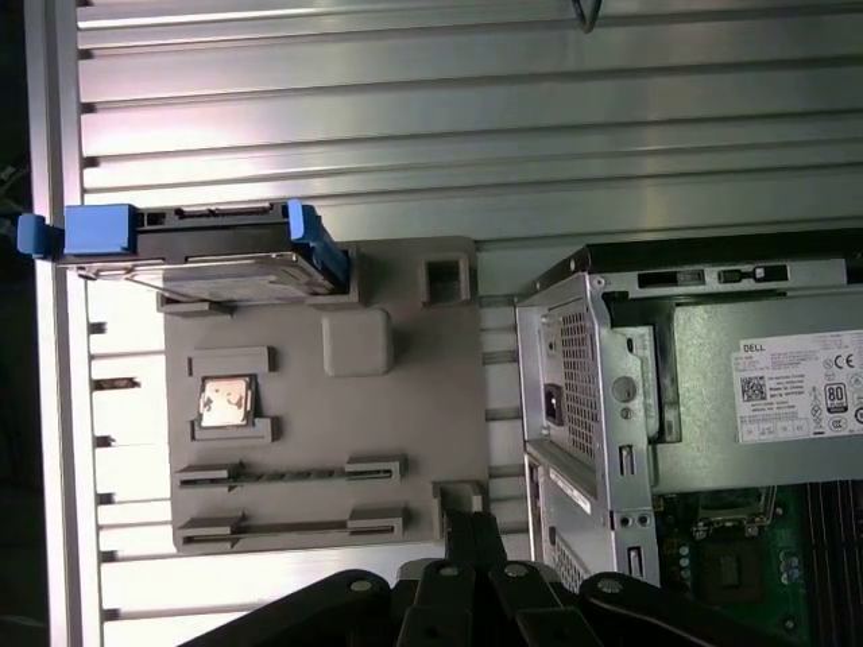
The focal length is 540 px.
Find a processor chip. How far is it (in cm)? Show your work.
Location: (225, 403)
Opposite edges: (200, 402), (252, 402)
Apparent size = 252 - 200 = 52 px
Real size ≈ 3.5 cm
Depth = focal length · real size / apparent size = 540 · 3.5 / 52 = 36.3 cm
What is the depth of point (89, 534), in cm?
36.8
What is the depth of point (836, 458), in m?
0.217
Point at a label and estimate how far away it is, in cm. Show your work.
Location: (798, 383)
Opposite edges: (796, 335), (804, 439)
Apparent size = √((804 - 796)² + (439 - 335)²) = 104 px
Real size ≈ 4.3 cm
Depth = focal length · real size / apparent size = 540 · 4.3 / 104 = 22.3 cm
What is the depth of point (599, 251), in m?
0.206
